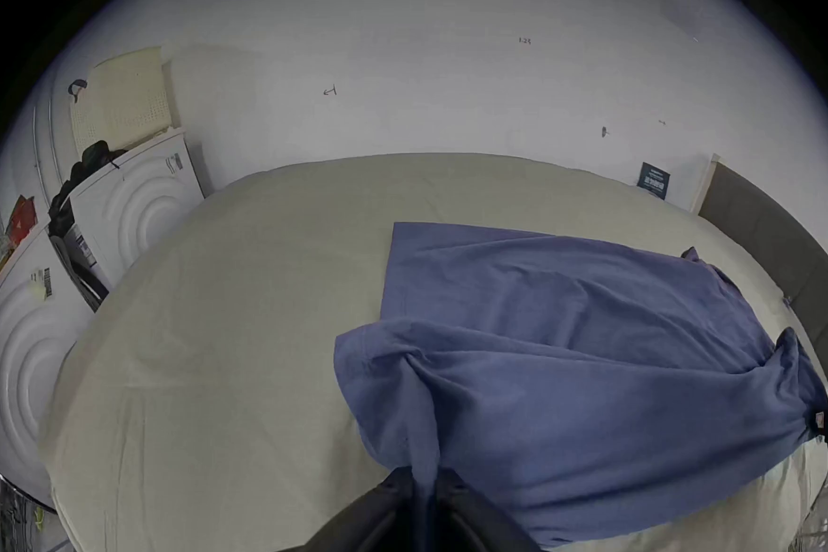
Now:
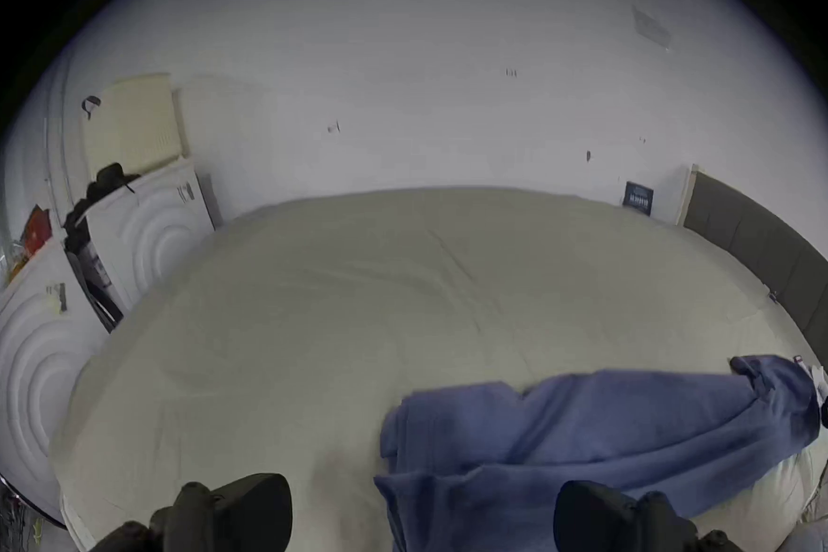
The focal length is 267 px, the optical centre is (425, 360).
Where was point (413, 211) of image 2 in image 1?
[410, 176]
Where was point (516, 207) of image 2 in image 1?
[522, 177]
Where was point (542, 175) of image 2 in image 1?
[551, 147]
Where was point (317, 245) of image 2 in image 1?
[303, 211]
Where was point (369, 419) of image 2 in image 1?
[335, 411]
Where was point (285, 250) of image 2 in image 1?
[270, 216]
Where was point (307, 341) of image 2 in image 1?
[278, 317]
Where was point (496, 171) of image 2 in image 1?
[503, 140]
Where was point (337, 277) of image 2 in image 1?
[318, 245]
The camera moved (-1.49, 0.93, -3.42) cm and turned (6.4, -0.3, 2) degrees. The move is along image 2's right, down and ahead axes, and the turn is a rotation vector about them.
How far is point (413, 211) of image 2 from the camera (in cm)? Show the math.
In image 1: (410, 176)
Lens distortion: too large to triangulate
Estimated depth ≈ 55.8 cm
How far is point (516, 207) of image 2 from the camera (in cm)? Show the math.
In image 1: (522, 177)
Lens distortion: too large to triangulate
Estimated depth ≈ 59.5 cm
